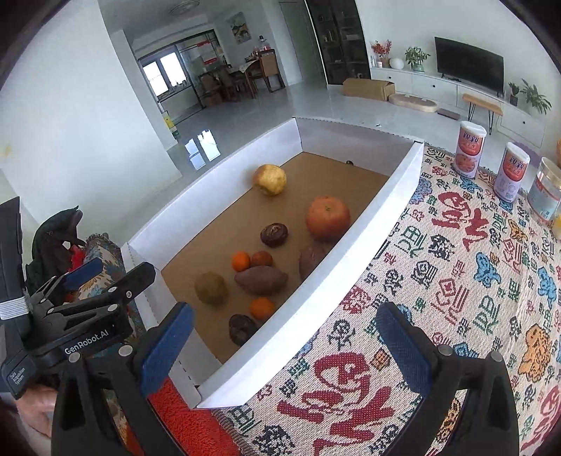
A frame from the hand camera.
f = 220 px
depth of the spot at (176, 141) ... 282.7 centimetres
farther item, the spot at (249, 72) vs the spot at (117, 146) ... the spot at (249, 72)
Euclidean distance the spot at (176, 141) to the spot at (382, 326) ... 361.4 centimetres
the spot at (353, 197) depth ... 37.3 centimetres
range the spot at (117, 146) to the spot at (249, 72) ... 308.5 centimetres
